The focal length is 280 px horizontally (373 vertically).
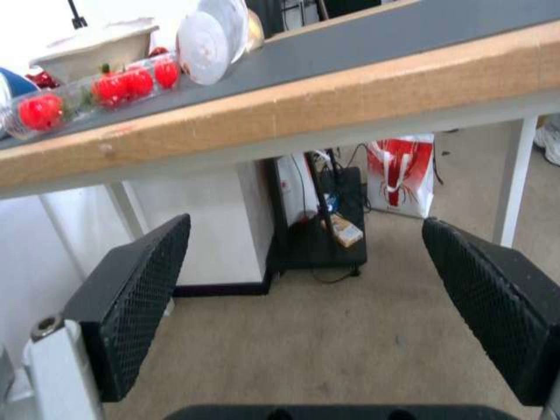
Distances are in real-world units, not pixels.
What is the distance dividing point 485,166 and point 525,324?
1.782 m

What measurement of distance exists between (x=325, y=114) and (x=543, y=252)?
1241 millimetres

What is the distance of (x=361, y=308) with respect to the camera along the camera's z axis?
3.286 feet

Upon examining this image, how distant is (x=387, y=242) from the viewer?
48.34 inches

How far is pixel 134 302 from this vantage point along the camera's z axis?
7.7cm

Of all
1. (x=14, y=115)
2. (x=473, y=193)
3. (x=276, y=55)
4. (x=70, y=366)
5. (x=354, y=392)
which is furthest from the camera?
(x=473, y=193)

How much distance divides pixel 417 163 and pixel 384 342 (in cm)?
61.7

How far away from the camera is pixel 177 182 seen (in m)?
1.024

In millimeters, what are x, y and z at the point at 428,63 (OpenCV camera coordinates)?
(87, -66, 165)

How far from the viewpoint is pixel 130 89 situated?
1.052ft

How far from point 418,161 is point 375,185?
21.4 cm

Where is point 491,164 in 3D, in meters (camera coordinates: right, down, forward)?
(1.140, -0.196, 1.513)

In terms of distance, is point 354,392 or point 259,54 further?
point 354,392

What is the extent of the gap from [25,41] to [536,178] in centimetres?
211.6

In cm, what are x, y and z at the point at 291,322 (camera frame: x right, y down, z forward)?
(3.9, 29.8, 102.3)

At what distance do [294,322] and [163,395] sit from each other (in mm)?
470

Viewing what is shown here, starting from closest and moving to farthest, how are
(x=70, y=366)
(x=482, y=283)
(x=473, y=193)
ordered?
(x=70, y=366), (x=482, y=283), (x=473, y=193)

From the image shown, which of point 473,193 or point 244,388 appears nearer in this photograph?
point 244,388

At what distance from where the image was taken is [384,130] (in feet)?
0.641

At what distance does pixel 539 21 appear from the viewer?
17.1 cm

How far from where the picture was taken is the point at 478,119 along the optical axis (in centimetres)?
17.6

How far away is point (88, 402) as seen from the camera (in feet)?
0.186

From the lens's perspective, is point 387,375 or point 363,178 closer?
point 387,375
